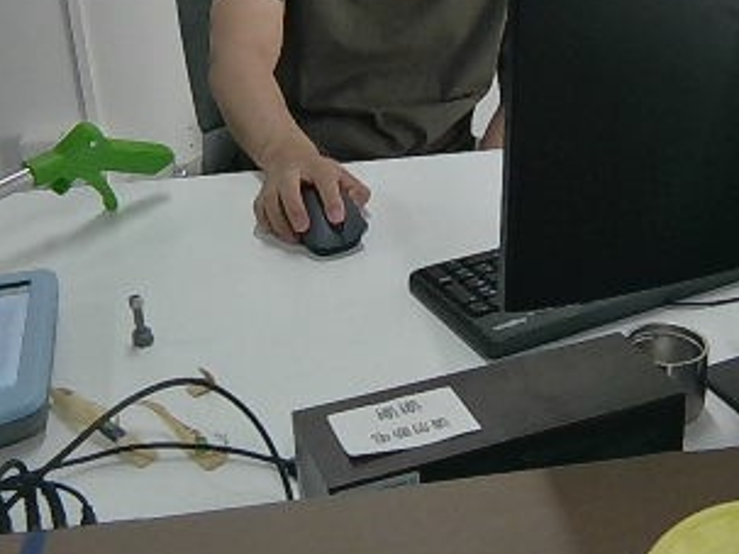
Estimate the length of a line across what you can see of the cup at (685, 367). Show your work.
True size ≈ 5.9 cm
Endpoints: (655, 323), (703, 393)
Size in pixels = √((703 − 655)² + (393 − 323)²) = 85 px
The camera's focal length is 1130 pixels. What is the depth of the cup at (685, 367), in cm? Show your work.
Depth = focal length × true size ÷ size in pixels = 1130 × 5.9 ÷ 85 = 78.4 cm
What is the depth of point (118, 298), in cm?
96.0
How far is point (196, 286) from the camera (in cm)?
97.3
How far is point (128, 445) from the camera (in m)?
0.763
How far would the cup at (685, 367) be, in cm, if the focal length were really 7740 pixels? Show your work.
Depth = focal length × true size ÷ size in pixels = 7740 × 5.9 ÷ 85 = 537.2 cm
